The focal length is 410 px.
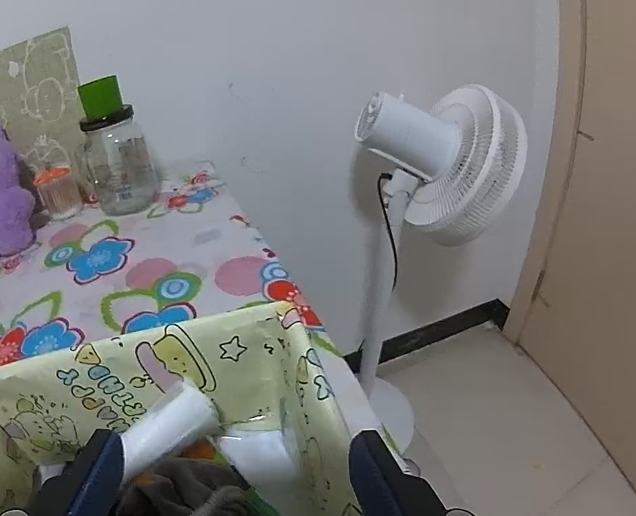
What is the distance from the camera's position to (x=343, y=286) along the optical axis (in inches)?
37.93

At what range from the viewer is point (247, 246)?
0.431 metres

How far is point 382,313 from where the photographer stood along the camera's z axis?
85.3cm

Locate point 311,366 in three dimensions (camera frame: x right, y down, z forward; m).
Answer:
(-0.002, 0.045, 0.167)

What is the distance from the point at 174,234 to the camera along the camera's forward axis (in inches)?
18.07

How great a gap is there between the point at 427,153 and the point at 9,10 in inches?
26.55

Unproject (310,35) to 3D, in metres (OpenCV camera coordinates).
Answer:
(0.006, -0.387, 0.643)

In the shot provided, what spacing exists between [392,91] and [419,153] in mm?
204

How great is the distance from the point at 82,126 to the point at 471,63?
0.766m

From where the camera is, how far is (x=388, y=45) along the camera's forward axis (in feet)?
2.316

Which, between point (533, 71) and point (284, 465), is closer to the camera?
point (284, 465)

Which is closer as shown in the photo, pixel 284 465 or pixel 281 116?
pixel 284 465

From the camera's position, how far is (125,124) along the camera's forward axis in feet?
1.521

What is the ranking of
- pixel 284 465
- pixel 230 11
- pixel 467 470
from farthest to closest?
pixel 467 470
pixel 230 11
pixel 284 465

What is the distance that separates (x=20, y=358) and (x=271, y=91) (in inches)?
22.12

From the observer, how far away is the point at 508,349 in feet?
4.228

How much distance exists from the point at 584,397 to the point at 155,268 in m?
1.240

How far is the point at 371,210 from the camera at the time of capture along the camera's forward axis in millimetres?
885

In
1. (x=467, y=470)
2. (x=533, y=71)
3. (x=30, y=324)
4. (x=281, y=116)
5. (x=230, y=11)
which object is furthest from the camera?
(x=467, y=470)

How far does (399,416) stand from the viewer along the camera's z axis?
3.391ft

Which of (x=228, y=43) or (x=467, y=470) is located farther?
(x=467, y=470)

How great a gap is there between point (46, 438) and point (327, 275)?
0.761m

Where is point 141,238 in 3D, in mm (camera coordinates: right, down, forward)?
(-205, -27, 456)
